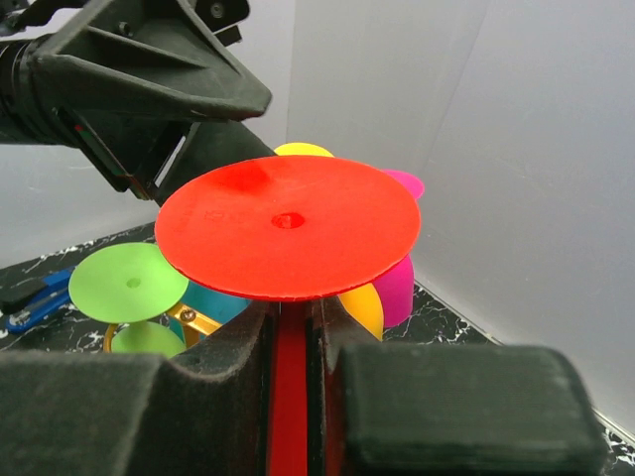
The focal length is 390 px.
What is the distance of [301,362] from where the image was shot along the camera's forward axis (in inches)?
3.97

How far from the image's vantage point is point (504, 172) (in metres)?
0.63

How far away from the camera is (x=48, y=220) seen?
2.444ft

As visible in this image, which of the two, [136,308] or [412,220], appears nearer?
[412,220]

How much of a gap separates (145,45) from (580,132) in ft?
1.91

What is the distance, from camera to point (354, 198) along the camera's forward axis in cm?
11.7

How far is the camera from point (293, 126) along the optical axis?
38.85 inches

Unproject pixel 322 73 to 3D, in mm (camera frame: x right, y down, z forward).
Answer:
(10, -369, 853)

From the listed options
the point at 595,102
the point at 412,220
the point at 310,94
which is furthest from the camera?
the point at 310,94

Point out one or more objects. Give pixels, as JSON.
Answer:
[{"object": "red wine glass", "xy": [288, 238]}]

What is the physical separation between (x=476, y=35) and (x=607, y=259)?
388 mm

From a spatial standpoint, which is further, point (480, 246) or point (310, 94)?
point (310, 94)

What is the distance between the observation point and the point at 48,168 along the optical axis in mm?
698

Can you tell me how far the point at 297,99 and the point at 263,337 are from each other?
0.93 meters

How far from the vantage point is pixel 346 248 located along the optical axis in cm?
9.9

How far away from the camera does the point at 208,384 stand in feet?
0.14

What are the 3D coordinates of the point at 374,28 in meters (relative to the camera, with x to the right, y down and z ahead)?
(0.105, -0.399, 0.723)

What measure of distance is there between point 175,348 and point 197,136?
20.1 cm
